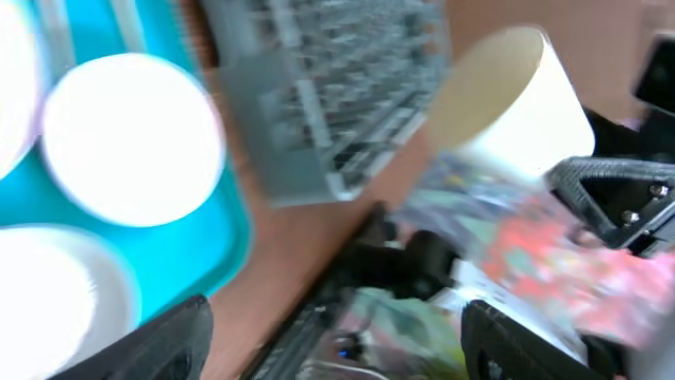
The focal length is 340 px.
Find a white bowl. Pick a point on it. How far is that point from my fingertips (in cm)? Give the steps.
Where the fingertips would meet: pixel (335, 312), depth ≈ 9.5 cm
White bowl: pixel (134, 135), depth ≈ 27.0 cm
Forward = object depth - fingertip depth = 27.0 - 9.5 = 17.5 cm
Right of the fingertips ≈ -16.1 cm
Down from the fingertips ≈ -7.8 cm
Distance = sqrt(forward^2 + right^2 + down^2) = sqrt(17.5^2 + (-16.1)^2 + (-7.8)^2) = 25.0 cm
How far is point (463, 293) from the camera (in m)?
0.418
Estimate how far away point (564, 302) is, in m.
0.933
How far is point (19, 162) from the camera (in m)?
0.221
